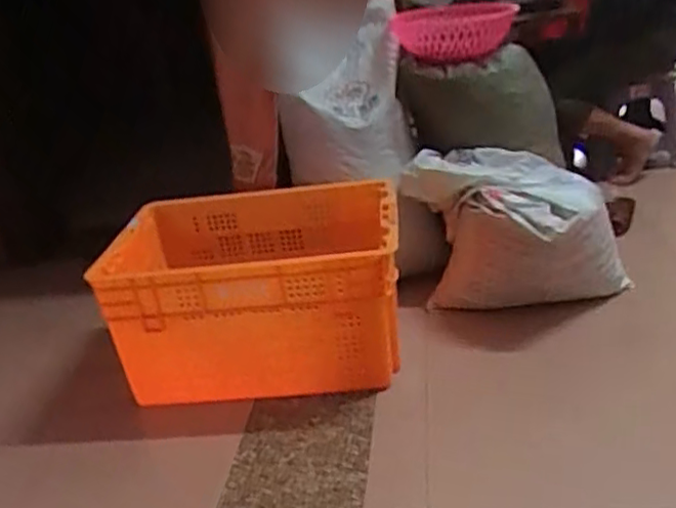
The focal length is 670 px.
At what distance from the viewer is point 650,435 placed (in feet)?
4.261

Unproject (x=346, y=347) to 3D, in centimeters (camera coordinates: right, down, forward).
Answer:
(1.7, 18.0, 129.2)

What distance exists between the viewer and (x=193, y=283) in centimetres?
123.8

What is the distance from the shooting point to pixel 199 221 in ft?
5.059

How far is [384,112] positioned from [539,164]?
0.398 m

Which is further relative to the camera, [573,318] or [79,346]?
[79,346]

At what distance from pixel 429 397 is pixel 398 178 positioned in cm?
52.9

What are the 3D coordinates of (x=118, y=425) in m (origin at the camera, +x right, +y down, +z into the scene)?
(-0.567, 0.443, 1.736)

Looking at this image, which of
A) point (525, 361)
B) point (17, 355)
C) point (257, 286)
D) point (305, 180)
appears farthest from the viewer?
point (17, 355)

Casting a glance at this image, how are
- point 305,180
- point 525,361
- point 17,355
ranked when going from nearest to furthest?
point 525,361 < point 305,180 < point 17,355

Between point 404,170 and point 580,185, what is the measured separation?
1.369 feet

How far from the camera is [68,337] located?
1.918 m

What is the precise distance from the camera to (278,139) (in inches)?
60.92

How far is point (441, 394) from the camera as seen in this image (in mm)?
1453

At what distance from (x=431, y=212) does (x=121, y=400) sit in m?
0.942

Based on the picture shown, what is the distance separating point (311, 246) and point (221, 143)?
38.9 cm

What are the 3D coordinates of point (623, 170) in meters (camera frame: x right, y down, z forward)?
(1.081, -0.316, 2.547)

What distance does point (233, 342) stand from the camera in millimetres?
1299

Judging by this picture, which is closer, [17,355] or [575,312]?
[575,312]

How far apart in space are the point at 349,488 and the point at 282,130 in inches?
31.53

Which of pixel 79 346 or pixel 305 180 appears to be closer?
pixel 305 180

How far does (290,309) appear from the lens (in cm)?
126.9

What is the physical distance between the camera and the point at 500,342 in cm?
158.3
